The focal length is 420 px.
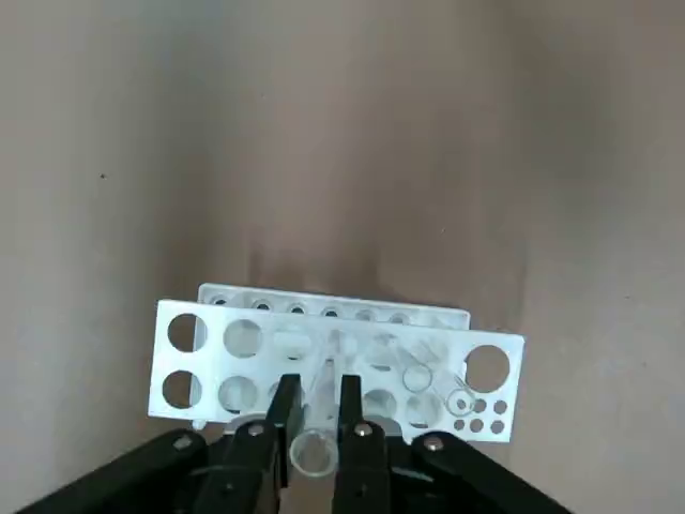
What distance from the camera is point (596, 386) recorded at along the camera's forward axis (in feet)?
1.18

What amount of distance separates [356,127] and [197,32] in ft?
0.46

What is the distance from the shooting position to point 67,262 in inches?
12.55

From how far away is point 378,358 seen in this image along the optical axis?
24.7cm

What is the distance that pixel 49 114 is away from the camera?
1.020ft

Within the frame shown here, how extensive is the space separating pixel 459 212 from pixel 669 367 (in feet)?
0.77

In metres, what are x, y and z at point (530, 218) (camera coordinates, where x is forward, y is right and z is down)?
(0.345, 0.155, -0.036)

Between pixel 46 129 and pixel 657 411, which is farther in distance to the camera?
pixel 657 411

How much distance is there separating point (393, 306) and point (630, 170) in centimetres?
23.3

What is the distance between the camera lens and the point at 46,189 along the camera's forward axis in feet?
1.03

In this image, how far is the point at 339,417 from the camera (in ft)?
0.42

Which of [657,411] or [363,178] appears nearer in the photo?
[363,178]

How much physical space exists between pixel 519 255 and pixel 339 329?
186 millimetres

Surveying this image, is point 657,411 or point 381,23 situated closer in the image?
point 381,23

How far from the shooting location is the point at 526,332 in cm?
35.1

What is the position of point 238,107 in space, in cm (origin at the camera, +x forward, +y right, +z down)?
(32.1, -8.3, -12.0)

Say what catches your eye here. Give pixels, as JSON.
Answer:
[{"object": "clear test tube", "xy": [313, 450]}]

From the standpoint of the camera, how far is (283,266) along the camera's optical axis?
33.2cm
